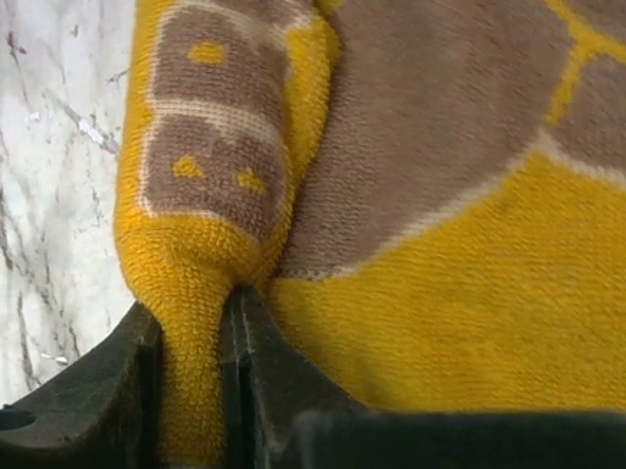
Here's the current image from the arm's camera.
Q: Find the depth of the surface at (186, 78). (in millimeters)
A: Approx. 129 mm.
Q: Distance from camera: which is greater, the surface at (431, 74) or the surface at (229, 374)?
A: The surface at (431, 74).
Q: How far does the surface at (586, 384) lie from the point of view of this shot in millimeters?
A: Approx. 116 mm.
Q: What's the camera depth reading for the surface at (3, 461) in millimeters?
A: Approx. 38 mm.
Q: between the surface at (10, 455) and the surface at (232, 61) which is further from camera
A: The surface at (232, 61).
